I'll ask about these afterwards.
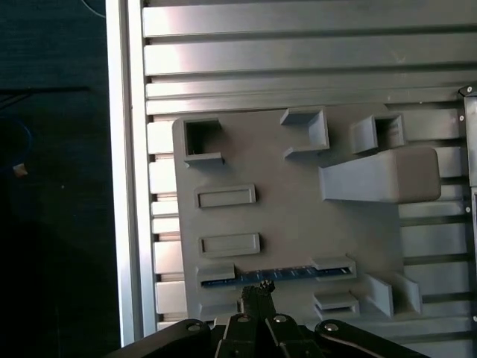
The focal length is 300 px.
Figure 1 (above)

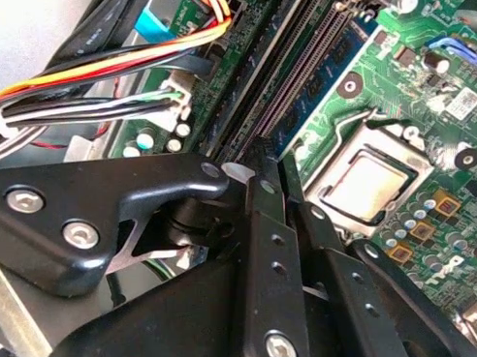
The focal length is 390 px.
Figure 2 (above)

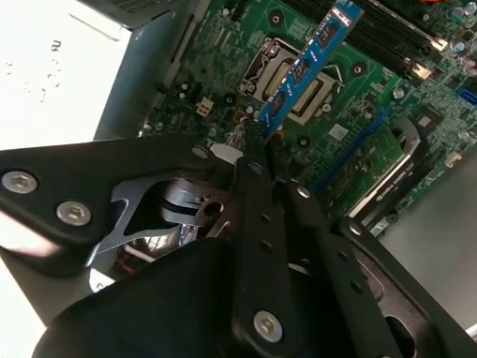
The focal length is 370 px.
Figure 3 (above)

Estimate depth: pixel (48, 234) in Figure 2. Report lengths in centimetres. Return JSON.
{"value_cm": 7.0}
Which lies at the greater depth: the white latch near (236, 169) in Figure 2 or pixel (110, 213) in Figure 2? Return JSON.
{"value": "white latch near (236, 169) in Figure 2"}
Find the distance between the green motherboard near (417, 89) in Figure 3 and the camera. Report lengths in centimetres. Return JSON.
{"value_cm": 29.4}
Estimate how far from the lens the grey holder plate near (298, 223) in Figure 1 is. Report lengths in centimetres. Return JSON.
{"value_cm": 28.9}
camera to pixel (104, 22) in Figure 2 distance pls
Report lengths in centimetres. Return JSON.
{"value_cm": 11.0}
